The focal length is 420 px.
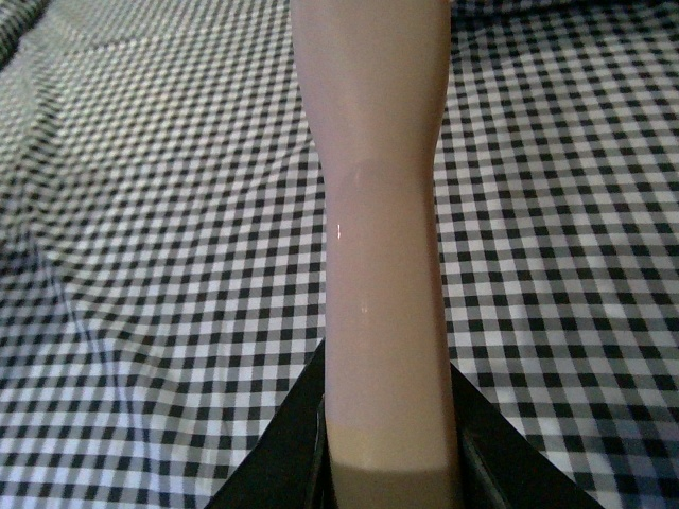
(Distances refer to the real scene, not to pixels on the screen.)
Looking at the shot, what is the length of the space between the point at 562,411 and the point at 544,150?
234 millimetres

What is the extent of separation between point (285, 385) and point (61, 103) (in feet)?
1.90

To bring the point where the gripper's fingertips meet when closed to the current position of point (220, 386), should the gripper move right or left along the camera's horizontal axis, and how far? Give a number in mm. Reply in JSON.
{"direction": "left", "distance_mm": 99}

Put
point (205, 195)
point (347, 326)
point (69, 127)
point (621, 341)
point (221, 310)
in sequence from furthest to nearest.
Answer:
point (69, 127)
point (205, 195)
point (221, 310)
point (621, 341)
point (347, 326)

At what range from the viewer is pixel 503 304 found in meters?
0.31

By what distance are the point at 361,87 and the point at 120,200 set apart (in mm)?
452

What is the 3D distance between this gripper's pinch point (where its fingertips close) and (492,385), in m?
0.21

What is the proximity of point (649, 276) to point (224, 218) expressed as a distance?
361 mm

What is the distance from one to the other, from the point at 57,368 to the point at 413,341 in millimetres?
393

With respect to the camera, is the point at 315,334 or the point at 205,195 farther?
the point at 205,195

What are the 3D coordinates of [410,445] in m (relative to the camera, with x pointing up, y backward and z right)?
(-0.029, -0.066, 0.011)

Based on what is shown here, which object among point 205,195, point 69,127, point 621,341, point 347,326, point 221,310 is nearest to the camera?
point 347,326

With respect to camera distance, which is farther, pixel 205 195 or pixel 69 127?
pixel 69 127

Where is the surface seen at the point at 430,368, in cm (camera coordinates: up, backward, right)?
(-1.8, -7.1, 1.5)

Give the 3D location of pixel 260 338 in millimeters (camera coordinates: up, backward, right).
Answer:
(-63, -338, -63)

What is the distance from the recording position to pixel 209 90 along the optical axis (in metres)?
0.56

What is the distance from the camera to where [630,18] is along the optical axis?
449 millimetres

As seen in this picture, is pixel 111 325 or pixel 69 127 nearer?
pixel 111 325

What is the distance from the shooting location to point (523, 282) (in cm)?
31.4

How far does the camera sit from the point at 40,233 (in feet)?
1.50

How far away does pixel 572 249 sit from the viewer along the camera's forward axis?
1.052 ft

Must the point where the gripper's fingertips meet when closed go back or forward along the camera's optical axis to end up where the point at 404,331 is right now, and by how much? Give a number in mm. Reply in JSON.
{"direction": "back", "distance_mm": 28}

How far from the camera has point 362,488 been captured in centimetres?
6.6

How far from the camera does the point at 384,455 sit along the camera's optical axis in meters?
0.07

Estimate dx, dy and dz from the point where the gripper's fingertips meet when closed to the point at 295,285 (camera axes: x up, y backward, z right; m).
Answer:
(0.000, -0.258, -0.045)

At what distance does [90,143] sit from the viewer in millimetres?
544

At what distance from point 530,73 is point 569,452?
0.37 m
